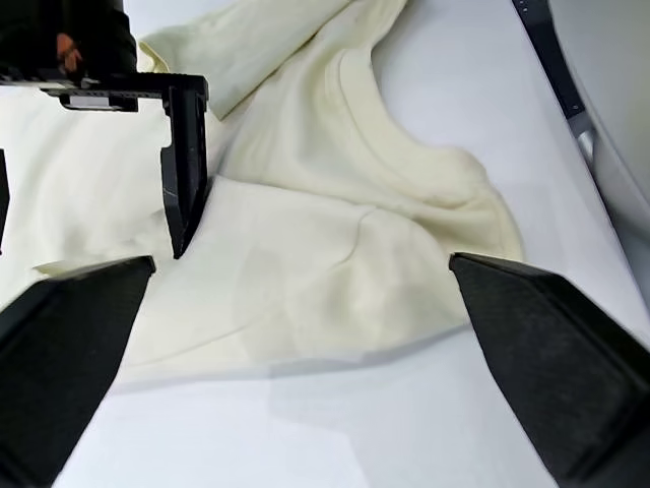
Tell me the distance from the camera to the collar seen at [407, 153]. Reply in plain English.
Roughly 15.2 cm.
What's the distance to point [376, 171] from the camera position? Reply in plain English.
About 15.5 cm.
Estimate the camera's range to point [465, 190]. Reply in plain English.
Maybe 13.4 cm.
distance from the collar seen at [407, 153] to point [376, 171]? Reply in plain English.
1.7 cm
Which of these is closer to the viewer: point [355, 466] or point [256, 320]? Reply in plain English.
Point [355, 466] is the nearer one.
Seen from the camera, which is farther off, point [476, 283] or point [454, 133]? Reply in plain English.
The farther one is point [454, 133].
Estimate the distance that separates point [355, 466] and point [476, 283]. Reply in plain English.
Around 8.0 cm.
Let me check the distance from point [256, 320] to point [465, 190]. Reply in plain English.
Roughly 10.9 cm.
